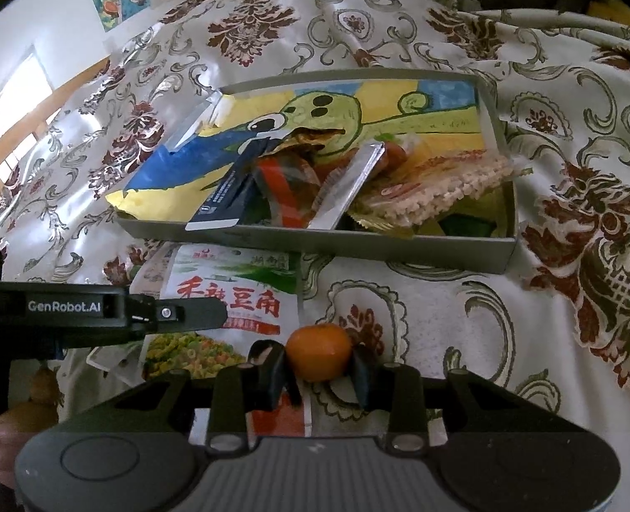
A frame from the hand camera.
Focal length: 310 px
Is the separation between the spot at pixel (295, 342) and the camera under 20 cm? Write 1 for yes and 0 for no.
1
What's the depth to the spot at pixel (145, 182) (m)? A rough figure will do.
I'd estimate 0.31 m.
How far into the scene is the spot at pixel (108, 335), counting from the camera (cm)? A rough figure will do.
I'd say 11 cm.
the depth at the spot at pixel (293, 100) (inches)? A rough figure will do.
Its depth is about 14 in.
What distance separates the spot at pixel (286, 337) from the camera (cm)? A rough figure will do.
Approximately 18 cm.
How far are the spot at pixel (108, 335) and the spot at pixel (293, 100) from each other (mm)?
I'd say 356 mm.
